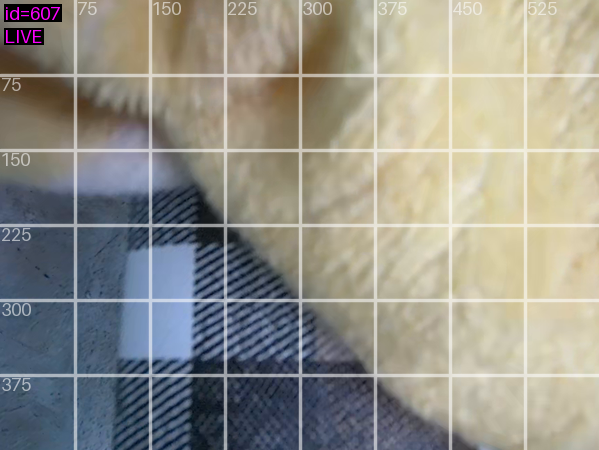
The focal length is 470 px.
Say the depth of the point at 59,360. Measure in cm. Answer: 18.0cm.
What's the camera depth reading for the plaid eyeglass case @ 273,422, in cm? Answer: 7.3cm.
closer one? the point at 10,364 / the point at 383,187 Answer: The point at 383,187.
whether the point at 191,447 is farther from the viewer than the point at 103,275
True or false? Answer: False.
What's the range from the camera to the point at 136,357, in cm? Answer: 8.0cm.
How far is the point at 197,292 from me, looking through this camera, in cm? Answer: 7.6cm.
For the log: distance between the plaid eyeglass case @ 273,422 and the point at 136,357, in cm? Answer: 2.6cm.
